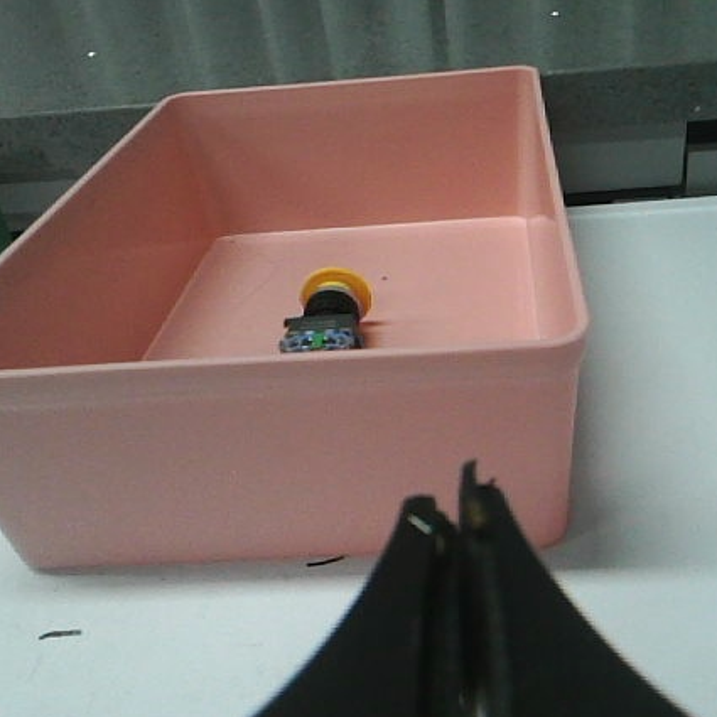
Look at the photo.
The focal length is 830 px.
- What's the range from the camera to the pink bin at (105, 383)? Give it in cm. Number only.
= 27.3
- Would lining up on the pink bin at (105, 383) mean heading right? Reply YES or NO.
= NO
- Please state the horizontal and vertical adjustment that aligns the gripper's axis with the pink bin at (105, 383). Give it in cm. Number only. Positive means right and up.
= -11.4, -4.2
